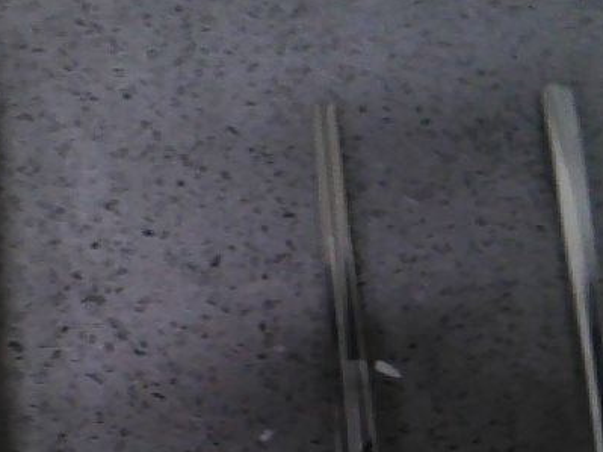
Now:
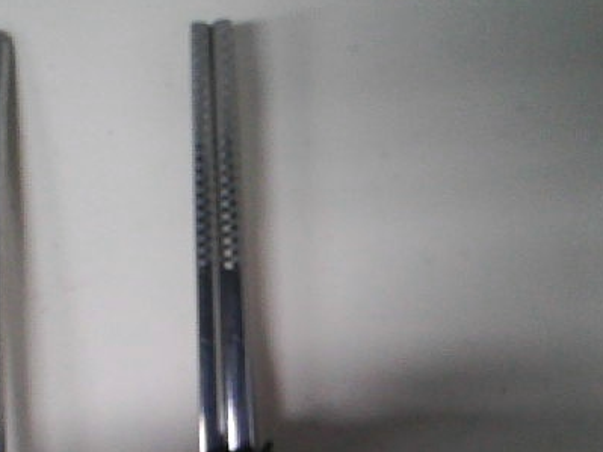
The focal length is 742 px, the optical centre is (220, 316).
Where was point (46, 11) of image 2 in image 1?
out of view
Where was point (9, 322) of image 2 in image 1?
out of view
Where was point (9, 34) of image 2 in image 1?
out of view
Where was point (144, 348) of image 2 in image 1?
out of view
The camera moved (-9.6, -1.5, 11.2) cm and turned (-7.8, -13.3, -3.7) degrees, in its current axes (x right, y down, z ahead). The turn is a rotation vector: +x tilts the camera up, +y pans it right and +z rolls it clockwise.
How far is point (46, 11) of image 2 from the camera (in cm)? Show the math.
Match in image 1: out of view, so can't triangulate
Depth by eye ≈ 14.3 cm
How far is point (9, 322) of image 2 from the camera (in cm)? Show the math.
Match in image 1: out of view, so can't triangulate
Depth by eye ≈ 14.5 cm
